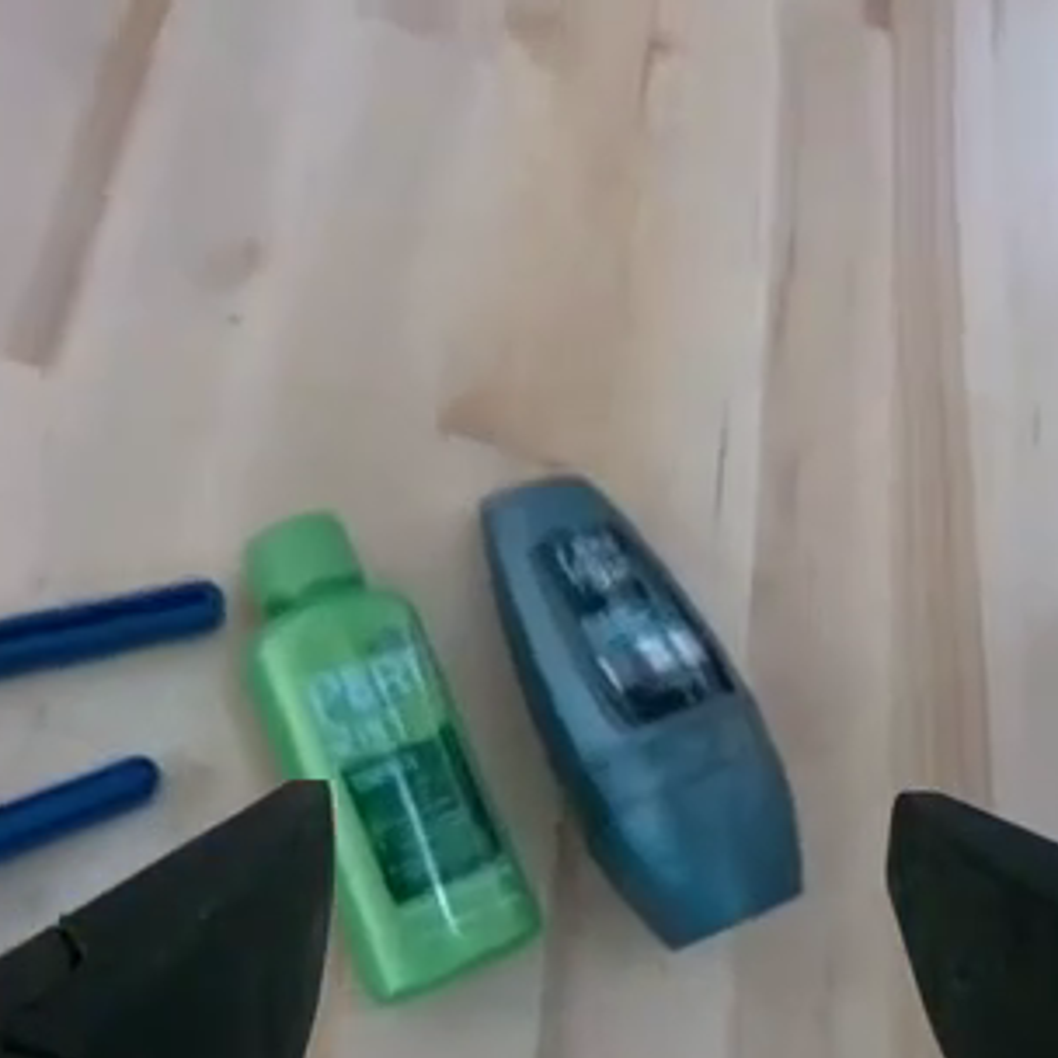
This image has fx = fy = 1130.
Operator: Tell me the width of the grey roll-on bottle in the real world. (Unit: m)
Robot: 0.042m
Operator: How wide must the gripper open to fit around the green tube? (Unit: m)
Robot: 0.033m
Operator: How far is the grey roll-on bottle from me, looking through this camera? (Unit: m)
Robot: 0.230m
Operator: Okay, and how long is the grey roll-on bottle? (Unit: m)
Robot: 0.107m
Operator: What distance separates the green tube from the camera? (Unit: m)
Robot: 0.224m
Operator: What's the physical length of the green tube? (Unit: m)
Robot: 0.098m
